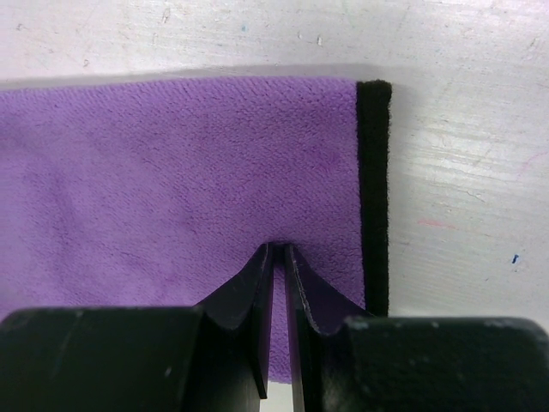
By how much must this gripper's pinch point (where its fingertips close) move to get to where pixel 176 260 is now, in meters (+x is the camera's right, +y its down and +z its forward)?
(-0.049, 0.006, 0.012)

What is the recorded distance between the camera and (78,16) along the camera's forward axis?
0.12 m

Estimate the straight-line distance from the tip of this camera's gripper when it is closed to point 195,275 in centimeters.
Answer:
4.4

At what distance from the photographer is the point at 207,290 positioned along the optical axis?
0.301 ft

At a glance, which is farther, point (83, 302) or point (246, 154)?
point (83, 302)

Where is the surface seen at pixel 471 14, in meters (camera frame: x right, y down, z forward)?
(0.056, -0.058, 0.098)

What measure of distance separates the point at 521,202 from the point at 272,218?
0.301ft

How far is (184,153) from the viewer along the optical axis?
13.6cm

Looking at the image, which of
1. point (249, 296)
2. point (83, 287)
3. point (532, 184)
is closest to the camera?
point (249, 296)

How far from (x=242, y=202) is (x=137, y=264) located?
0.07m

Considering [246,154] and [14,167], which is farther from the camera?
[14,167]

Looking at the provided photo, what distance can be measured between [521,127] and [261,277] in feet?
0.32

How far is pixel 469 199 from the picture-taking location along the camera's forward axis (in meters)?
0.12

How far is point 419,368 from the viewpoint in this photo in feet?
0.11

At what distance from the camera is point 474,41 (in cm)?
10.1

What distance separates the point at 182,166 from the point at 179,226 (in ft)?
0.10

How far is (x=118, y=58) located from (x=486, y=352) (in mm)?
147

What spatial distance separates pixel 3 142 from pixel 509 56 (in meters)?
0.20

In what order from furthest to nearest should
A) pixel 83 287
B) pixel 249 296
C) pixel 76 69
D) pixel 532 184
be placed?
pixel 83 287 > pixel 76 69 > pixel 532 184 > pixel 249 296

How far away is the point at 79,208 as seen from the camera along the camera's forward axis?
16.0cm

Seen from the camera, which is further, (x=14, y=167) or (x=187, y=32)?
(x=14, y=167)

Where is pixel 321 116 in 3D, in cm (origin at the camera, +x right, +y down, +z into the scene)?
(1.4, -3.3, 11.7)

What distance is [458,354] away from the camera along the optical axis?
0.102 feet

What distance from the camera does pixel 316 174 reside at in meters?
0.13

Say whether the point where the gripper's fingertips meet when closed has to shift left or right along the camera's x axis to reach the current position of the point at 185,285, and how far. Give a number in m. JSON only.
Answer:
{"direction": "left", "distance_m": 0.046}

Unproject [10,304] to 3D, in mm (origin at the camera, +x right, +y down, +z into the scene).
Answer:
(-161, 55, 198)

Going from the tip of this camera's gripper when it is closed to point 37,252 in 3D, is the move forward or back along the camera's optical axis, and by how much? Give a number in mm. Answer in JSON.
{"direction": "forward", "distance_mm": 30}
